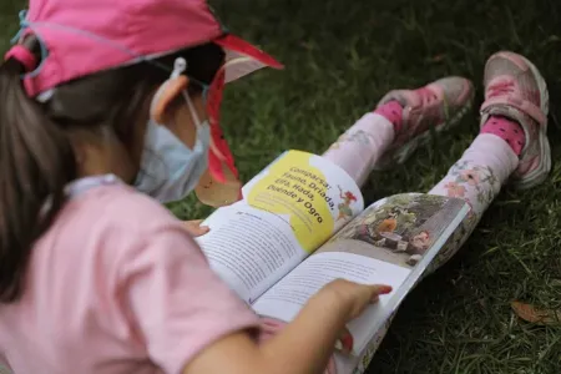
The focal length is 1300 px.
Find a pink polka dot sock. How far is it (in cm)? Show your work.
Position in the image: (506, 132)
Endpoints: (488, 120), (525, 143)
Apparent size = √((525 − 488)² + (143 − 120)²) = 44 px
True size ≈ 5.6 cm
Distance from the camera = focal length × true size / apparent size = 1300 × 5.6 / 44 = 165.5 cm
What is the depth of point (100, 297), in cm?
110.9
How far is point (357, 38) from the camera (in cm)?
196.6
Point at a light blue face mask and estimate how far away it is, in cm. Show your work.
Position in the image: (172, 158)
Endpoints: (160, 201), (183, 60)
Apparent size = √((183 − 160)² + (201 − 60)²) = 143 px
True size ≈ 13.3 cm
Distance from the camera = focal length × true size / apparent size = 1300 × 13.3 / 143 = 120.9 cm
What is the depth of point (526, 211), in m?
1.564
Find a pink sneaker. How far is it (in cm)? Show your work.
Position in the image: (521, 107)
Endpoints: (504, 51), (540, 182)
Apparent size = √((540 − 504)² + (182 − 51)²) = 136 px
True size ≈ 17.4 cm
Distance from the camera = focal length × true size / apparent size = 1300 × 17.4 / 136 = 166.3 cm
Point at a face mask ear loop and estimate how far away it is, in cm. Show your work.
Position in the image: (186, 96)
Endpoints: (176, 59), (197, 136)
Apparent size = √((197 − 176)² + (136 − 59)²) = 80 px
True size ≈ 7.1 cm
Distance from the camera = focal length × true size / apparent size = 1300 × 7.1 / 80 = 115.4 cm
